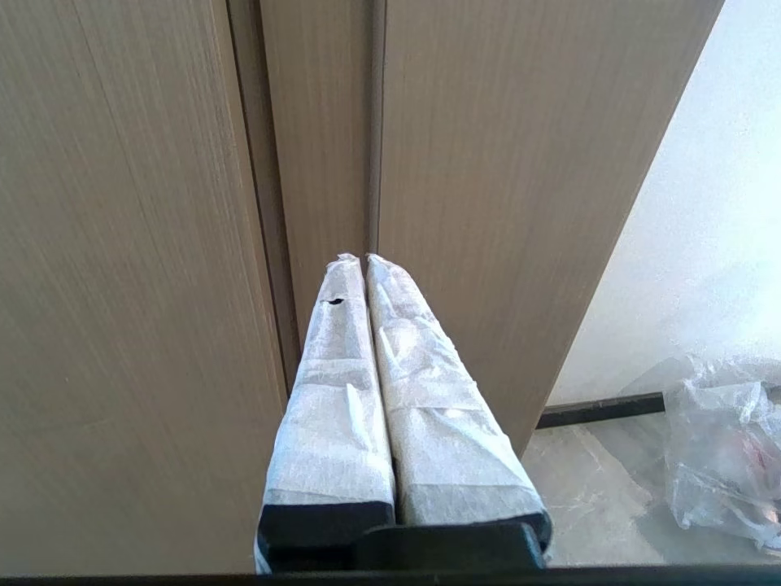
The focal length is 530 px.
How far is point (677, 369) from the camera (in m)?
0.837
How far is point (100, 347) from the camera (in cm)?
33.2
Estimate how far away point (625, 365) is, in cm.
81.3
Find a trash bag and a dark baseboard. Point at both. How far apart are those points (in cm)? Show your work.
Trash bag: pixel (752, 412), depth ≈ 65.4 cm
Dark baseboard: pixel (632, 405), depth ≈ 89.7 cm
Difference in the image plane ≈ 4.0 cm
Depth difference = 89.7 - 65.4 = 24.3 cm
Distance = √(difference in the image plane² + depth difference²) = √(4.0² + 24.3²) = 24.6 cm
